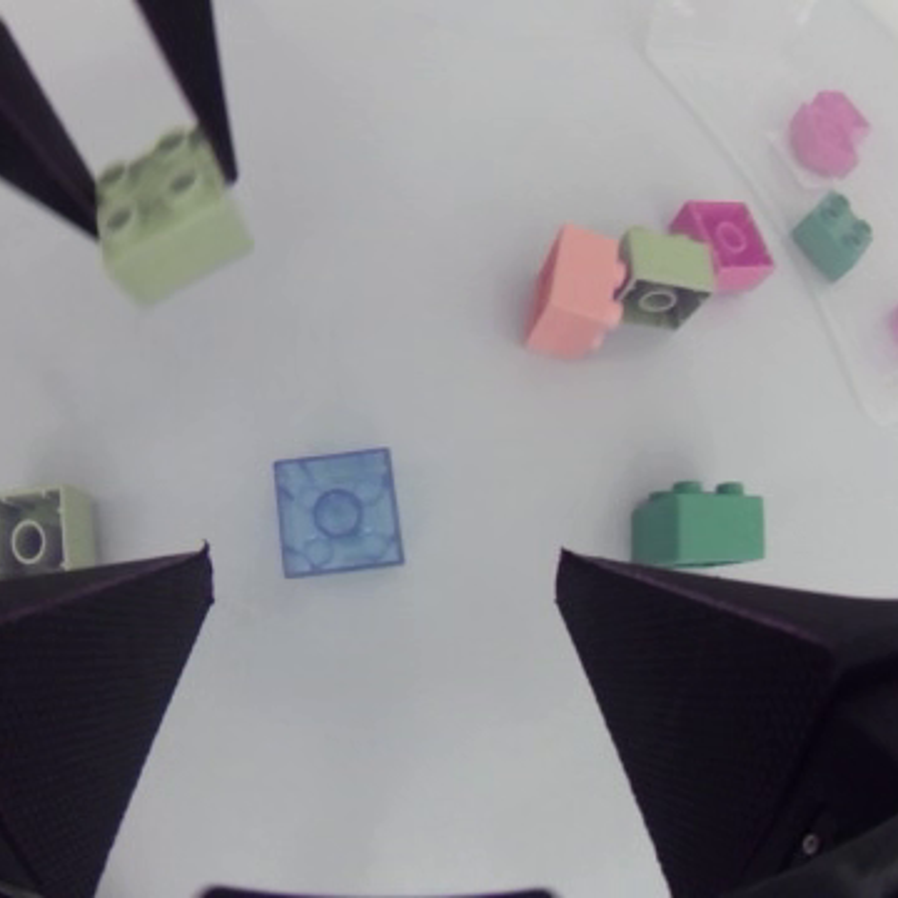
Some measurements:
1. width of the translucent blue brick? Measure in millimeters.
~31 mm
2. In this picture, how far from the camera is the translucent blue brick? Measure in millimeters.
~149 mm
